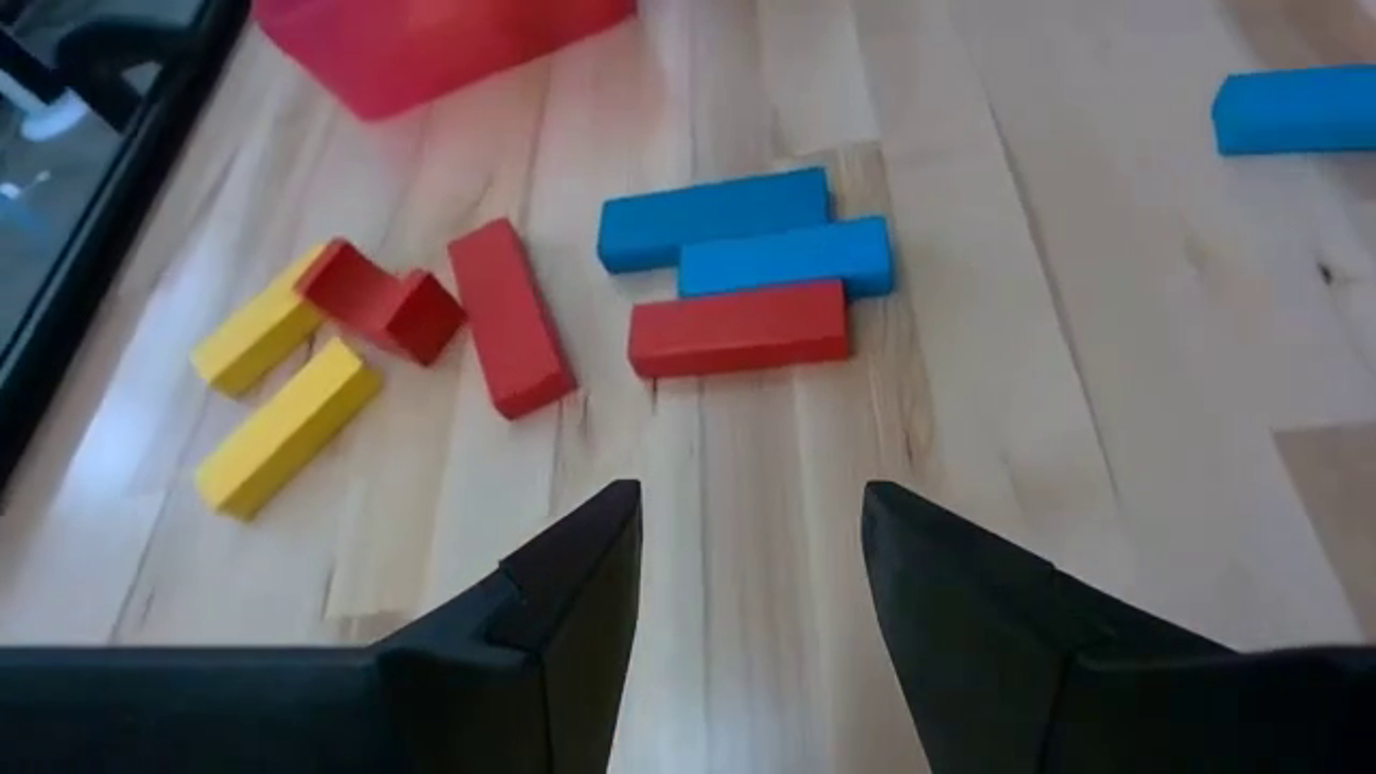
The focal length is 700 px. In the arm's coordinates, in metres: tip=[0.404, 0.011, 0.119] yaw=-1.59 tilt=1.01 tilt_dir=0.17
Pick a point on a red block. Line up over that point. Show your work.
Red block: pixel (777, 325)
Going straight down, the gripper lands at: (842, 678)
Gap right in the picture ≈ -0.005 m
Gap up in the picture ≈ 0.108 m
Picture right, in the arm's axes = (cos(yaw), sin(yaw)) = (cos(-1.59), sin(-1.59)) = (-0.019, -1.000)
Picture up, in the arm's axes = (-sin(yaw), cos(yaw)) = (1.000, -0.019)
Move = gap right × picture right + gap up × picture up = -0.005 × (-0.019, -1.000) + 0.108 × (1.000, -0.019) = (0.108, 0.003) m
New position = tip + move = (0.404, 0.011) + (0.108, 0.003) = (0.512, 0.014) m
Length of the move = √(0.108² + 0.003²) = 0.108 m
Lined up to begin with (within 0.02 m)? 0.108 ≥ 0.02, so no
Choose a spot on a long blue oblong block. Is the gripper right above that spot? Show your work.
Long blue oblong block: pixel (839, 250)
Going straight down, the gripper lands at: (842, 678)
Gap right in the picture ≈ 0.019 m
Gap up in the picture ≈ 0.134 m
Picture right, in the arm's axes = (cos(yaw), sin(yaw)) = (cos(-1.59), sin(-1.59)) = (-0.019, -1.000)
Picture up, in the arm's axes = (-sin(yaw), cos(yaw)) = (1.000, -0.019)
Move = gap right × picture right + gap up × picture up = 0.019 × (-0.019, -1.000) + 0.134 × (1.000, -0.019) = (0.134, -0.022) m
New position = tip + move = (0.404, 0.011) + (0.134, -0.022) = (0.538, -0.011) m
Length of the move = √(0.134² + (-0.022)²) = 0.136 m
Lined up (within 0.02 m)? 0.136 ≥ 0.02, so no
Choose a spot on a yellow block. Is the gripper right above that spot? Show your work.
Yellow block: pixel (308, 411)
Going straight down, the gripper lands at: (842, 678)
Gap right in the picture ≈ -0.188 m
Gap up in the picture ≈ 0.104 m
Picture right, in the arm's axes = (cos(yaw), sin(yaw)) = (cos(-1.59), sin(-1.59)) = (-0.019, -1.000)
Picture up, in the arm's axes = (-sin(yaw), cos(yaw)) = (1.000, -0.019)
Move = gap right × picture right + gap up × picture up = -0.188 × (-0.019, -1.000) + 0.104 × (1.000, -0.019) = (0.108, 0.186) m
New position = tip + move = (0.404, 0.011) + (0.108, 0.186) = (0.512, 0.197) m
Length of the move = √(0.108² + 0.186²) = 0.215 m
Lined up (within 0.02 m)? 0.215 ≥ 0.02, so no
